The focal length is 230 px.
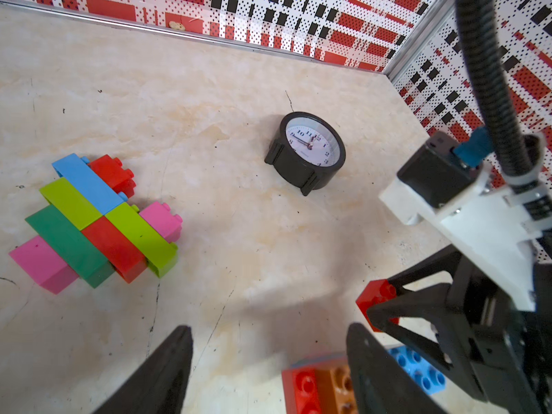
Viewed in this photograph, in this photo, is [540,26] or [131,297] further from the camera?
[540,26]

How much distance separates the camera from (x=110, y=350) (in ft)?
0.584

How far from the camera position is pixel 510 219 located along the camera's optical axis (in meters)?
0.128

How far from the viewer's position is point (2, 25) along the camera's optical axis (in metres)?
0.269

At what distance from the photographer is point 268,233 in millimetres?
278

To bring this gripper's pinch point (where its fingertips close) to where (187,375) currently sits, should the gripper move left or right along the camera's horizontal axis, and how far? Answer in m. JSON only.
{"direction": "left", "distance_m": 0.032}

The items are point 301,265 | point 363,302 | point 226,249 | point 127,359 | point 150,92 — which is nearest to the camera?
point 127,359

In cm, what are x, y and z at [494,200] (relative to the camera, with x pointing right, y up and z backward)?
(11.7, 0.3, -12.8)

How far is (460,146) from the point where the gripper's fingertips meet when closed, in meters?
0.134

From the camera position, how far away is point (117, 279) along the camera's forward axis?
200 millimetres

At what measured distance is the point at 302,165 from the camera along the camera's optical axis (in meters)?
0.301

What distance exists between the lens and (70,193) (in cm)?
18.8

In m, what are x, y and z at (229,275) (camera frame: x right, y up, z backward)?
(-0.048, -0.066, -0.238)

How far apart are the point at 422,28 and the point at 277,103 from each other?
0.486m

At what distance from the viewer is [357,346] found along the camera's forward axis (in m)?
0.087

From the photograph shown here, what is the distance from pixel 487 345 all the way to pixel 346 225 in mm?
217

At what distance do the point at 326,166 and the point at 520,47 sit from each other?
501 millimetres

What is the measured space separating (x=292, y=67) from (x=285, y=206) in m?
0.317

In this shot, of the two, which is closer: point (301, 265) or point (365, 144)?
point (301, 265)

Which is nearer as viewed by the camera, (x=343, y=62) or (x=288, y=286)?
(x=288, y=286)

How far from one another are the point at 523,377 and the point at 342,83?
53.1cm

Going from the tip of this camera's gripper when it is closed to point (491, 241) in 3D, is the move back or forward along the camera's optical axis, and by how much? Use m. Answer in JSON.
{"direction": "forward", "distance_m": 0.034}

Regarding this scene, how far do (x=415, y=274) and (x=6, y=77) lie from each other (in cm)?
45.6

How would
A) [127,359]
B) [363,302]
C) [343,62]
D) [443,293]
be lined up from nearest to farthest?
[443,293] → [127,359] → [363,302] → [343,62]

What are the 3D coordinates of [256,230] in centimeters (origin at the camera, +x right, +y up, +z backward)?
(-2.4, -2.6, -27.4)

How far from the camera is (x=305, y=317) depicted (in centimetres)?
24.9

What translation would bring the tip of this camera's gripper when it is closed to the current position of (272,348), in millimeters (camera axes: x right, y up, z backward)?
(-1, -77, -127)
